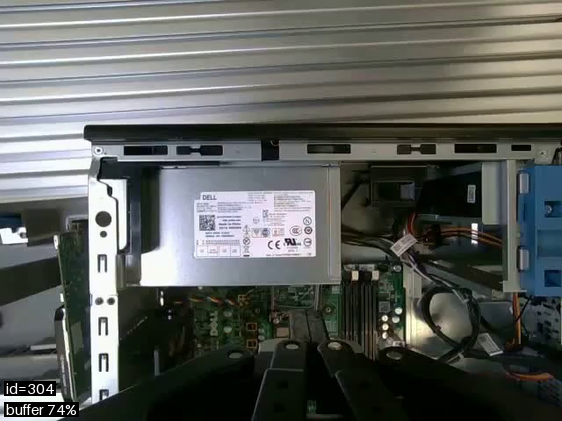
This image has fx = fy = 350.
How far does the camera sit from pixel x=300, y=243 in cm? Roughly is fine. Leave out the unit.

22

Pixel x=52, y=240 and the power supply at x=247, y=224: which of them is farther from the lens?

pixel x=52, y=240

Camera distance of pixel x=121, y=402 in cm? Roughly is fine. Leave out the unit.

8

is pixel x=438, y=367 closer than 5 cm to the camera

no

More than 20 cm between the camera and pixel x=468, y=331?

yes

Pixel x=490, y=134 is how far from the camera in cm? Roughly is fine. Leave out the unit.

21

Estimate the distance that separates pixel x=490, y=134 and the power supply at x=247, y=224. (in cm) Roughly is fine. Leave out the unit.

16

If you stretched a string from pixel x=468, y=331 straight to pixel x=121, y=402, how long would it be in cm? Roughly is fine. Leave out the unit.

40

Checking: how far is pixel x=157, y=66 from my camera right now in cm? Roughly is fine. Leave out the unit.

37

